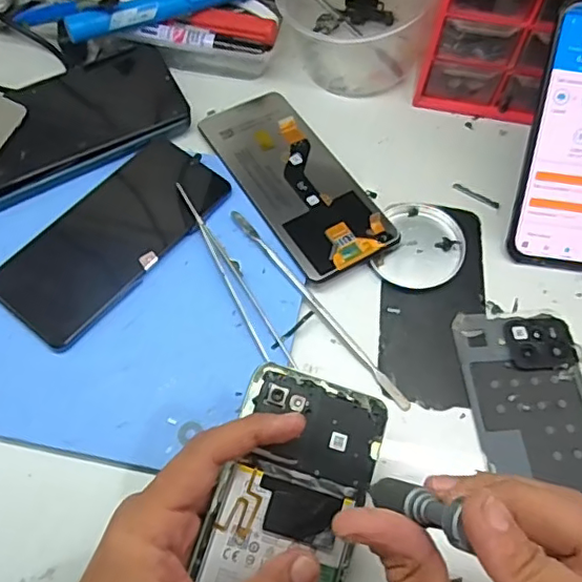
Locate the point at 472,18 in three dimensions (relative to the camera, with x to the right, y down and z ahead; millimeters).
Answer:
(123, -185, 396)

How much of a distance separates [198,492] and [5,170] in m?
0.267

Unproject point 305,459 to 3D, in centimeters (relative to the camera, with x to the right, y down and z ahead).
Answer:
(0.7, 8.5, 29.7)

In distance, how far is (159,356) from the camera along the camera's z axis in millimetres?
351

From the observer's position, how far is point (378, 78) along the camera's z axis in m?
0.475

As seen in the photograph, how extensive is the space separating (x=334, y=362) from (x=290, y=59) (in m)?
0.271

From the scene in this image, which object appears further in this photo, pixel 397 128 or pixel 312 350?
pixel 397 128

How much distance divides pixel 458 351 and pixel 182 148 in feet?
0.795

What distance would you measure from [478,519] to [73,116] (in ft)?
1.312

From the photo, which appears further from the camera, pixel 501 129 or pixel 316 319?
pixel 501 129

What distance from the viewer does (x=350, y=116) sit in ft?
1.492

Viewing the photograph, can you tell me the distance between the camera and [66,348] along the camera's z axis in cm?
35.2

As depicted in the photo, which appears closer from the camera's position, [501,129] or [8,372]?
[8,372]

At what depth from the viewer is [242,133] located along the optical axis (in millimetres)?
436

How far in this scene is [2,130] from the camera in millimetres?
401

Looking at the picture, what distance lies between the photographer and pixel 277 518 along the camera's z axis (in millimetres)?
287

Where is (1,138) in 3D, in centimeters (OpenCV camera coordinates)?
(-19.8, -10.4, 40.0)

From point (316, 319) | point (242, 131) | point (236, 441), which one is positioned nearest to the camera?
point (236, 441)

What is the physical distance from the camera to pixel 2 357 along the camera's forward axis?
1.140 ft

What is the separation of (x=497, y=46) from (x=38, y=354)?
384mm

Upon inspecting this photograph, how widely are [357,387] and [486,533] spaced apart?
0.172 meters

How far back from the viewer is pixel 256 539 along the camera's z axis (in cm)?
28.3

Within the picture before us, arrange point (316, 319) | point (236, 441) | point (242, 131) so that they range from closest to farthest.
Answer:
point (236, 441)
point (316, 319)
point (242, 131)
